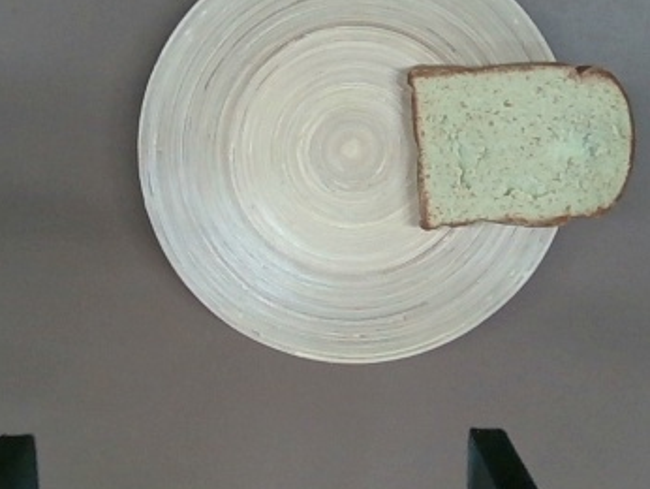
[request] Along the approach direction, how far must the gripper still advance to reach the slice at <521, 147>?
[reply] 12.7 inches or so.
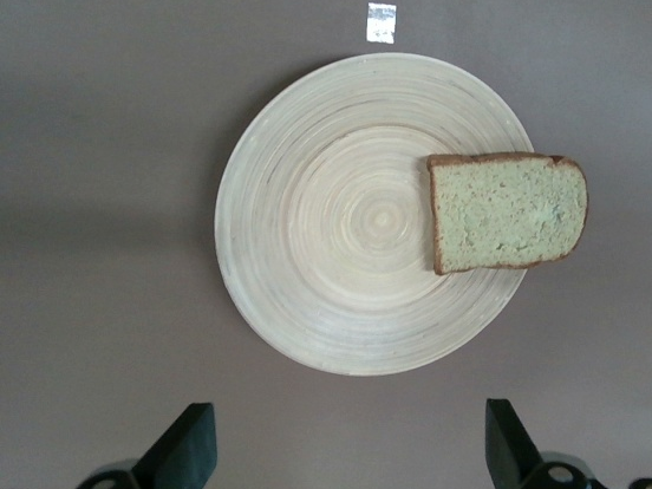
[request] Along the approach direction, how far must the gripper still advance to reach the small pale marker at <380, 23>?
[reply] 9.4 inches or so.
